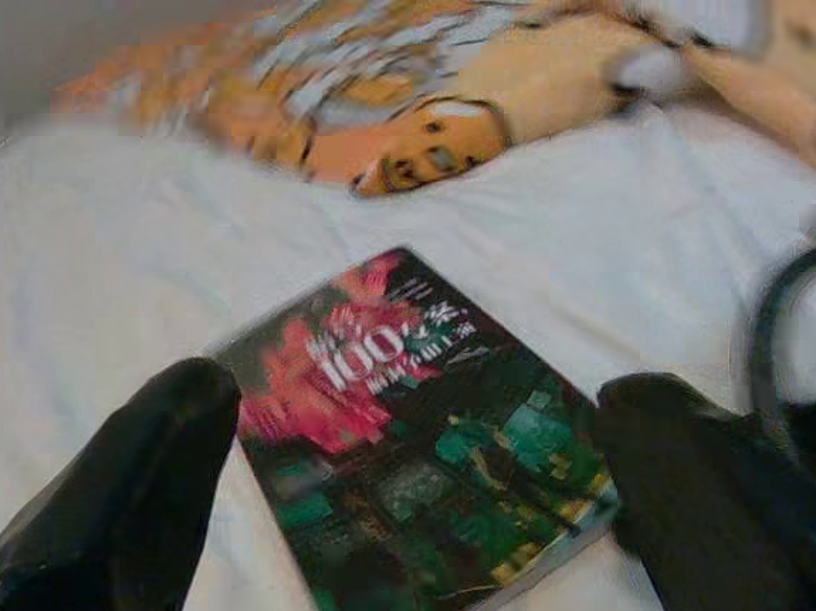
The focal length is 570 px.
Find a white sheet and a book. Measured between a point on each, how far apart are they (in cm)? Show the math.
White sheet: at (94, 254), depth: about 50.3 cm
Book: at (429, 468), depth: about 24.8 cm
Difference in the image plane: about 30.5 cm
Depth difference = 50.3 - 24.8 = 25.5 cm
Straight-line distance = sqrt(difference in the image plane^2 + depth difference^2) = sqrt(30.5^2 + 25.5^2) = 39.8 cm
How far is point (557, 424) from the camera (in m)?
0.25
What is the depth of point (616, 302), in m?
0.31
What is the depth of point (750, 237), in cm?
32.7
